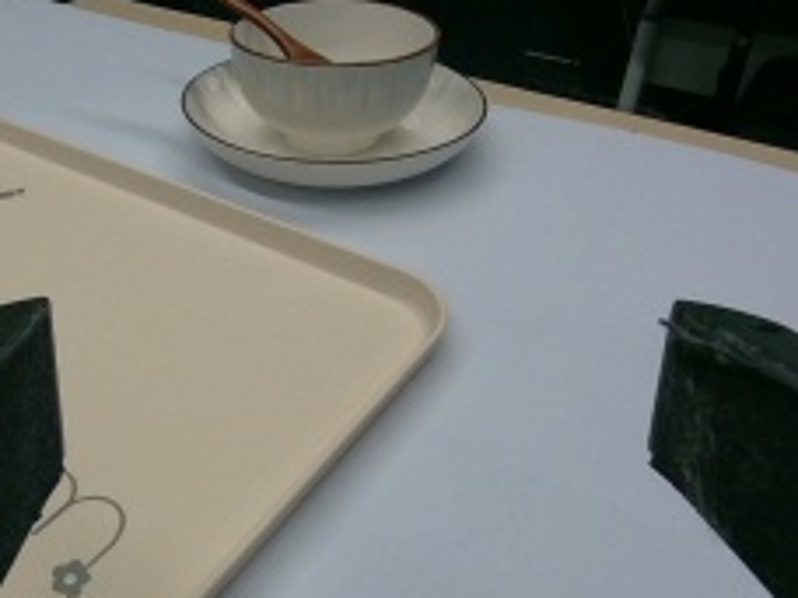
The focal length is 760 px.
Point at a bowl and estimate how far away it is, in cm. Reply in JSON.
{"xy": [334, 103], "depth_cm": 39.0}
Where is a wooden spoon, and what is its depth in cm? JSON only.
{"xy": [281, 36], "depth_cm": 43.3}
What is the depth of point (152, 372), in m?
0.296
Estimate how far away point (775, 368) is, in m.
0.079
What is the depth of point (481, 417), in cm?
27.9
